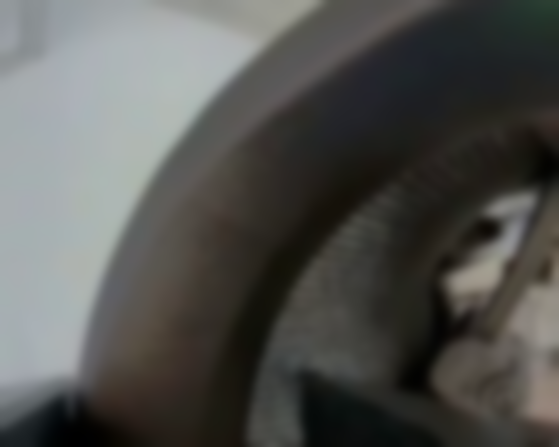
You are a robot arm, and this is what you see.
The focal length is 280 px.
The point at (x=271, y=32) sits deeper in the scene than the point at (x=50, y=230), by 1.689 meters.
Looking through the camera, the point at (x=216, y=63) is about 1.338 meters away.
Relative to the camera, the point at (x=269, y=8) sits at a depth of 2.313 meters.
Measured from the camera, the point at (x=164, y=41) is 1.136 meters away.
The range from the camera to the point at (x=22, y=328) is 0.480 meters.
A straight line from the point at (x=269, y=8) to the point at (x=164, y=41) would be 1.695 meters long.
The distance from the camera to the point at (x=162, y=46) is 1.117 meters.
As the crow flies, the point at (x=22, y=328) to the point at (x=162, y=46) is 1.303 meters.
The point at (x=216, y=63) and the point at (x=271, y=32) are 1.317 meters apart.
